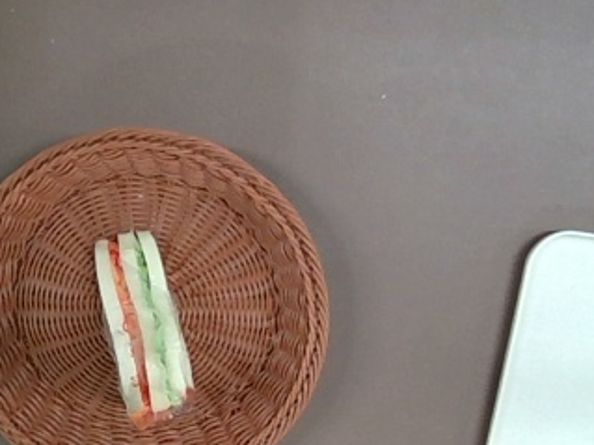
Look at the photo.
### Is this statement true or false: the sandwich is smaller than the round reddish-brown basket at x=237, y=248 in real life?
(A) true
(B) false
A

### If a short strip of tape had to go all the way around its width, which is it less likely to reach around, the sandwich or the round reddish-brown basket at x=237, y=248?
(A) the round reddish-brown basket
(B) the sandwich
A

